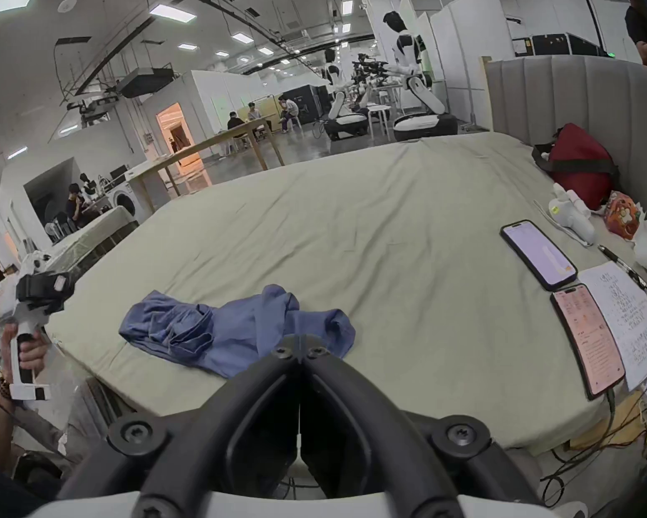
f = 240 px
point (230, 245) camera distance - 0.57 m
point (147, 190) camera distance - 2.19 m
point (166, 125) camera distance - 5.73 m
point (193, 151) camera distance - 1.83 m
